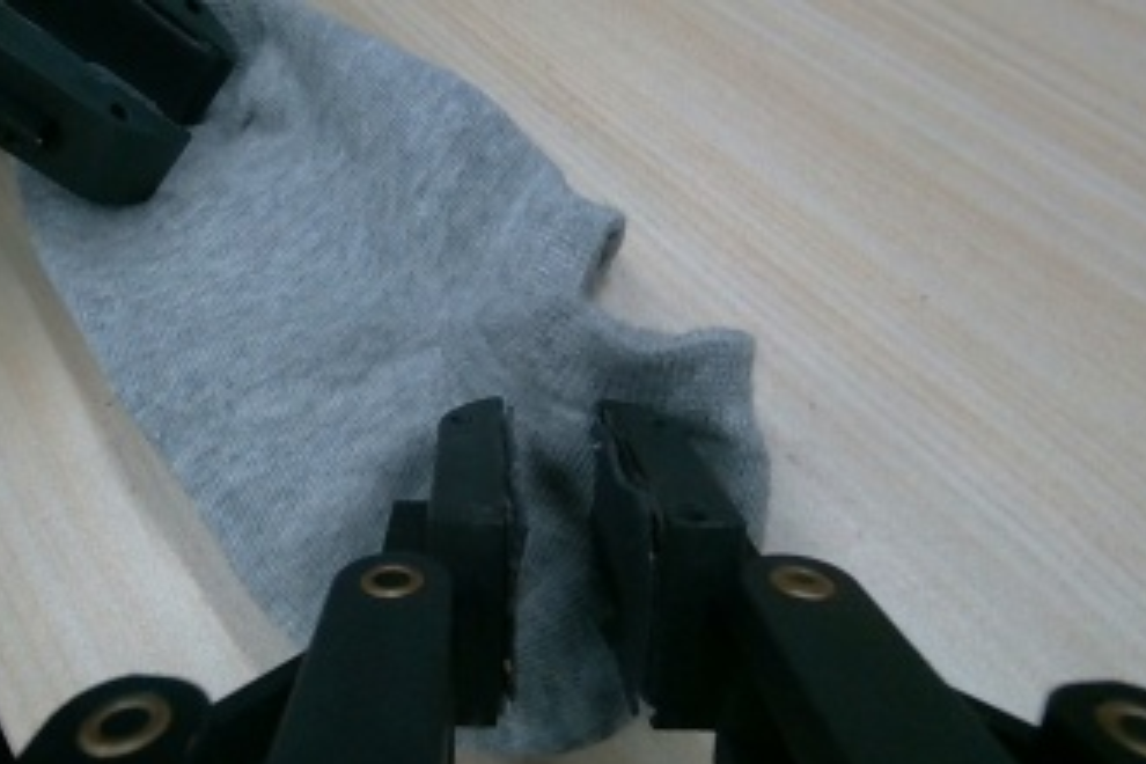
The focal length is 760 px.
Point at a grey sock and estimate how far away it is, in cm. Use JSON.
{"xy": [335, 289], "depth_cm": 13.1}
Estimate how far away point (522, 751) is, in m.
0.094
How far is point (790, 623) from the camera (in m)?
0.062
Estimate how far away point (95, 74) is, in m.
0.135
